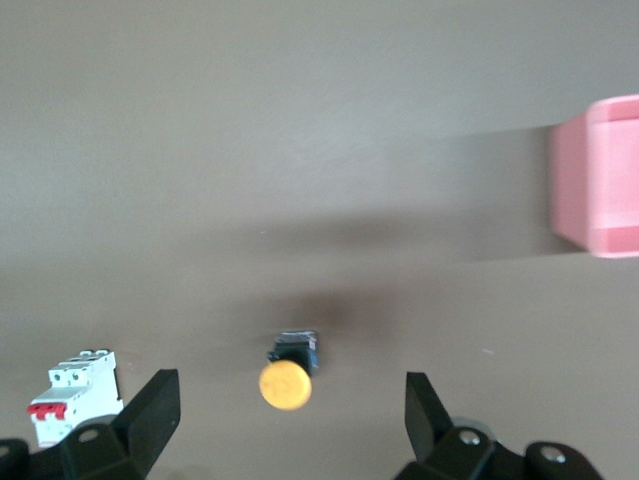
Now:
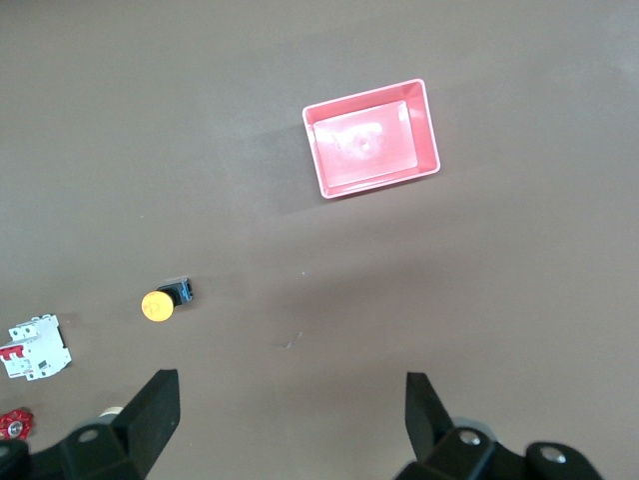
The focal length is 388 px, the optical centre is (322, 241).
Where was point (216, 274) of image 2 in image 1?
[357, 333]
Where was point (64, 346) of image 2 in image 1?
[118, 397]
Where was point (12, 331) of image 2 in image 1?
[53, 374]
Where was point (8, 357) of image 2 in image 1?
[43, 417]
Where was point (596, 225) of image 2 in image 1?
out of view
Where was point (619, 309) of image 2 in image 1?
out of view
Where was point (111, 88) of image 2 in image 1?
[254, 32]
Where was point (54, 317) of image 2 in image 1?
[111, 355]
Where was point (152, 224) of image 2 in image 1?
[276, 245]
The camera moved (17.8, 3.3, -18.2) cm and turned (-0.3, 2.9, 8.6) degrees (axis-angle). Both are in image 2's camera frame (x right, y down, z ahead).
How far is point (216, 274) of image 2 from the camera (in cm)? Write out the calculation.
Same point in image 1: (357, 333)
Lens distortion: small
Corrected for the turn = (357, 333) rotated by (0.3, -2.9, -8.6) degrees = (350, 326)
Parallax in x = 350 − 216 = 134 px
Pixels from centre = 350 − 322 = 28 px
Depth = (focal length × move right − pixels from centre × move ahead) / parallax = (388 × 17.8 − 28 × (-18.2)) / 134 = (6906.4 − (-509.6)) / 134 = 7416 / 134 = 55.3 cm
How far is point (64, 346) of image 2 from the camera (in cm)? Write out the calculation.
Same point in image 1: (118, 397)
Lens distortion: small
Corrected for the turn = (118, 397) rotated by (0.3, -2.9, -8.6) degrees = (119, 430)
Parallax in y = 430 − 346 = 84 px
Pixels from centre = 430 − 241 = 189 px
Depth = (focal length × move down − pixels from centre × move ahead) / parallax = (388 × 3.3 − 189 × (-18.2)) / 84 = (1280.4 − (-3439.8)) / 84 = 4720.2 / 84 = 56.2 cm
